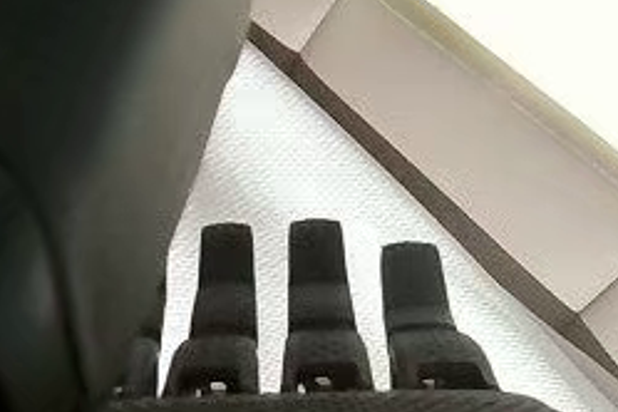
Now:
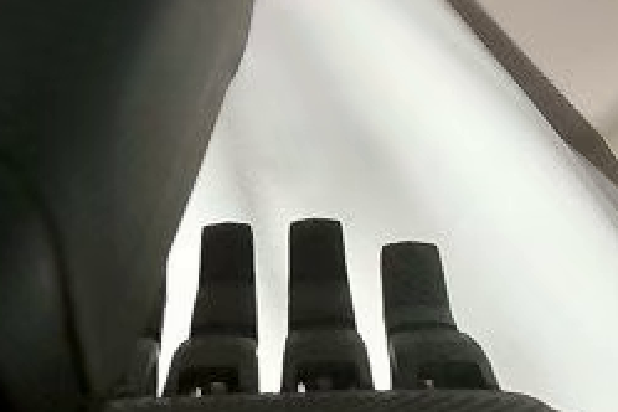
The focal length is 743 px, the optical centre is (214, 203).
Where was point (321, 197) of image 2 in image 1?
out of view
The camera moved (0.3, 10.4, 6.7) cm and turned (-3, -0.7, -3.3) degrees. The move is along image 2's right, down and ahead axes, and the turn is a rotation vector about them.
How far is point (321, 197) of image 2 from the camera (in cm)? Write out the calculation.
Match in image 1: out of view, so can't triangulate
Estimated depth ≈ 34.4 cm
